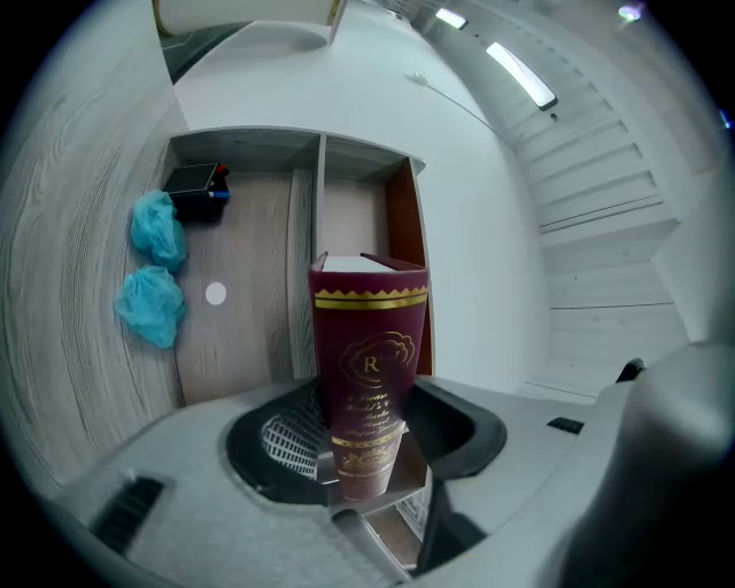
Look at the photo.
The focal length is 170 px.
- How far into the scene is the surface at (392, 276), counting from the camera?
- 57mm
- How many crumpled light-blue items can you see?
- There are two.
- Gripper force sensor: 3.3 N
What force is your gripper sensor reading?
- 3.3 N
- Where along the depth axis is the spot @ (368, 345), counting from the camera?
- 59mm
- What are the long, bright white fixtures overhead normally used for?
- Lighting the room
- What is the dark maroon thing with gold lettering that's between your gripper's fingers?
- A hardback book
